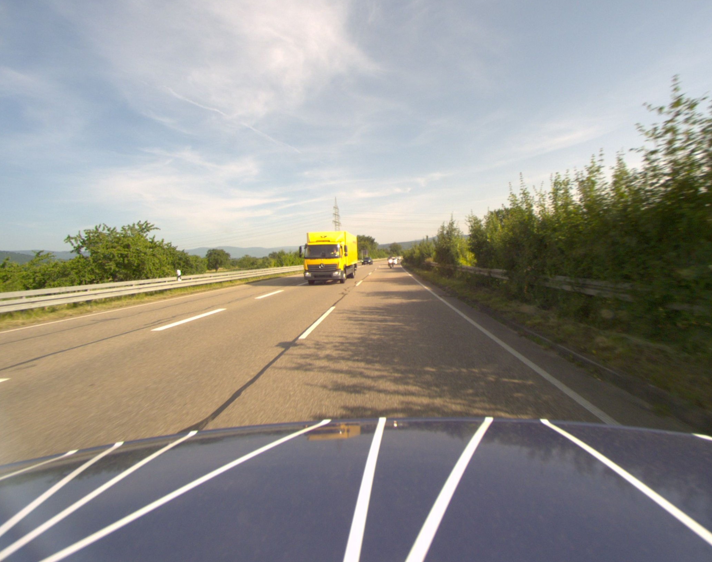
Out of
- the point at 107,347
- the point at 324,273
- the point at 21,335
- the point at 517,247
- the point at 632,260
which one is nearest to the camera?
the point at 632,260

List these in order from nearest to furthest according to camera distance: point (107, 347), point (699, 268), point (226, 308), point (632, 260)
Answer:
point (699, 268)
point (632, 260)
point (107, 347)
point (226, 308)

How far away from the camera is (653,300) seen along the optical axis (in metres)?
3.90

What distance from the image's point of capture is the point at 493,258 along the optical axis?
10.8 metres

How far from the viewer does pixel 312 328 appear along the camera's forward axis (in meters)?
7.94

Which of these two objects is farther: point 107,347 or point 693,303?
point 107,347

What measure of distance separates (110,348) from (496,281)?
10548 millimetres

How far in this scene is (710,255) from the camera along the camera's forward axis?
121 inches

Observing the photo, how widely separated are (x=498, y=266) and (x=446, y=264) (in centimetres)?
905

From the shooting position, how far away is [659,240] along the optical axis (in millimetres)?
3744

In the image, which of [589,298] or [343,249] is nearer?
[589,298]

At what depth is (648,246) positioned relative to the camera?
4.00 metres

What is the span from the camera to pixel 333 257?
1881cm

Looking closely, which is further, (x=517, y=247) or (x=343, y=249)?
(x=343, y=249)

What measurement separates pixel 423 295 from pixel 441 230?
22.0 ft

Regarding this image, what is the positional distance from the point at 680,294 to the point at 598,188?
2.40 meters

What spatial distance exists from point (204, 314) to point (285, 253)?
38.2 metres

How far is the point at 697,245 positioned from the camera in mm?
3286

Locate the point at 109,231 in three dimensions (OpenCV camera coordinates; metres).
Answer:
(-20.66, -4.34, 28.46)

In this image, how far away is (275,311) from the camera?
10.8 metres

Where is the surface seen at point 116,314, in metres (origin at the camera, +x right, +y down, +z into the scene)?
(-8.23, 1.10, 11.88)

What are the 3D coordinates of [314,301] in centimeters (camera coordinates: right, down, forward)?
(-156, 80, 1282)

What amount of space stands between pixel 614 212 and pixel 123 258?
1369 inches
